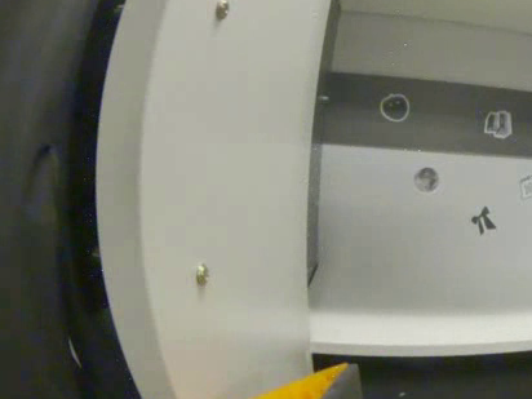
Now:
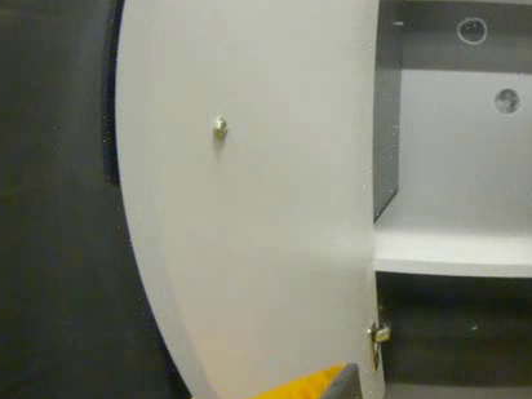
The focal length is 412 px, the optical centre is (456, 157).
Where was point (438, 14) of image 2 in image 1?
[362, 89]
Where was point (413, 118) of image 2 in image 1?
[333, 195]
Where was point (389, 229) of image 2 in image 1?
[320, 310]
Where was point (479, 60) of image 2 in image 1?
[400, 137]
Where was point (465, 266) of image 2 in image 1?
[400, 347]
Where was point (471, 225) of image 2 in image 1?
[397, 302]
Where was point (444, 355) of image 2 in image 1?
out of view
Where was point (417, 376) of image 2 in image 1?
out of view
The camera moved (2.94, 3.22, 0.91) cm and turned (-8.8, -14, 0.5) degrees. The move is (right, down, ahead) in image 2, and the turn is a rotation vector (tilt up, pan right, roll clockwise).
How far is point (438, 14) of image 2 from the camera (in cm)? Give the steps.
In image 1: (362, 89)
Lens distortion: too large to triangulate
Depth ≈ 53.9 cm
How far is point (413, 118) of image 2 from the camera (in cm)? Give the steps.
In image 1: (333, 195)
Lens distortion: too large to triangulate
Depth ≈ 56.2 cm
